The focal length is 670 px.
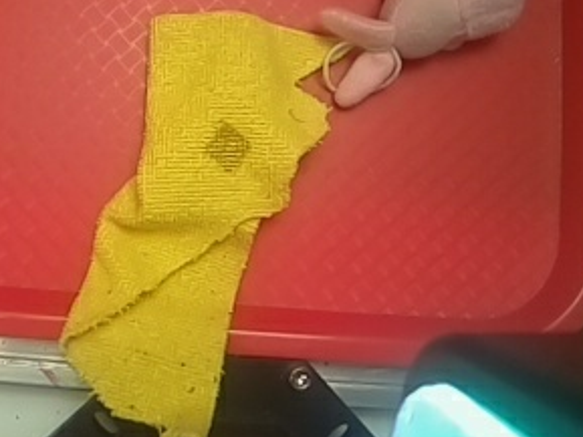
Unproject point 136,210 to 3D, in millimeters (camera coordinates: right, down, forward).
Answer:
(-64, -3, 277)

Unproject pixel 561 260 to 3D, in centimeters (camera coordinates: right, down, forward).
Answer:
(12.0, 1.9, 33.0)

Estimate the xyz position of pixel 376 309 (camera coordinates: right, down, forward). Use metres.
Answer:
(0.037, 0.040, 0.313)

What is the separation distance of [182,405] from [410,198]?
0.135 meters

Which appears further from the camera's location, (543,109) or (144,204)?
(543,109)

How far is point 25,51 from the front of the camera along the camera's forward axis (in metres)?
0.280

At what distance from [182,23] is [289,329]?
0.454ft

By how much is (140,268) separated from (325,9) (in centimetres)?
14.4

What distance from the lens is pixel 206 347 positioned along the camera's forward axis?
10.91 inches

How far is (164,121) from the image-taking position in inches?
10.85

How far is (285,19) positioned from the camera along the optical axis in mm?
304

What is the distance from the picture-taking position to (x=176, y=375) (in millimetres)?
274

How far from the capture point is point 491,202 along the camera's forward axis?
32.5 centimetres

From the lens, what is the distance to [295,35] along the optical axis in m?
0.296

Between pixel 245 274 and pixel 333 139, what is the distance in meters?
0.072

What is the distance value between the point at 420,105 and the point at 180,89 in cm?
11.1

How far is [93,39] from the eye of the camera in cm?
28.6

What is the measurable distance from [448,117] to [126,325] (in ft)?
0.563

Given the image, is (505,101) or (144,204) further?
(505,101)

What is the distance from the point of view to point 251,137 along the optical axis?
28.0 centimetres
